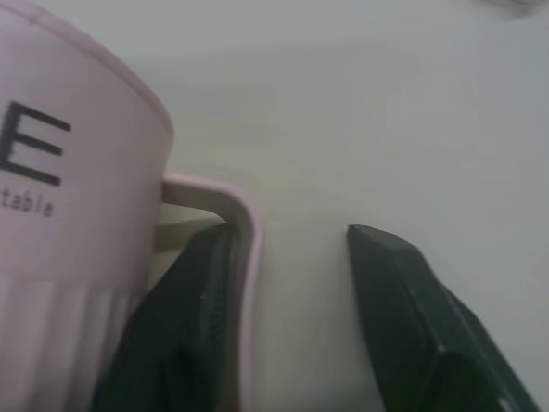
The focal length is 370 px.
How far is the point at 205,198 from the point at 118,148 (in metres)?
0.027

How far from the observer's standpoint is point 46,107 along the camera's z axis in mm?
65

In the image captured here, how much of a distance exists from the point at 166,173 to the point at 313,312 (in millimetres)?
50

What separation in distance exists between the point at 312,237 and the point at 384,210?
0.022 metres

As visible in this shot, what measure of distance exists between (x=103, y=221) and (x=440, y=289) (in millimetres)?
65

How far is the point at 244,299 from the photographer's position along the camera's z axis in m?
0.090

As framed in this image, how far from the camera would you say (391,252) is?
0.251 feet

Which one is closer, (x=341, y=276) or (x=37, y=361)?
(x=37, y=361)

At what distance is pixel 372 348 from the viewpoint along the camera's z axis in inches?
3.24

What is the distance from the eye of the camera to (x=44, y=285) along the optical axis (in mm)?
60

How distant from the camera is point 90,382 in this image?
0.063 metres

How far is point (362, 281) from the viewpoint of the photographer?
0.297 ft

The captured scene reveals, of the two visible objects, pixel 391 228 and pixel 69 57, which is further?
pixel 391 228

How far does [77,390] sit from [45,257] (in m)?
0.024

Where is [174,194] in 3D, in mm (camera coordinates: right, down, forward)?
(-26, -3, 94)

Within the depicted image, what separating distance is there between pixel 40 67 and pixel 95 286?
0.135ft

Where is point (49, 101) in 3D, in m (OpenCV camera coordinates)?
(-0.041, -0.019, 0.065)

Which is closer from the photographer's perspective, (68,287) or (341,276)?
(68,287)

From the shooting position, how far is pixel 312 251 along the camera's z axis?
0.314 ft

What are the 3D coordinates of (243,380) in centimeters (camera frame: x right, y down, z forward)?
(-0.7, 4.0, 8.3)

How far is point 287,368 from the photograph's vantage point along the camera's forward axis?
0.281 ft
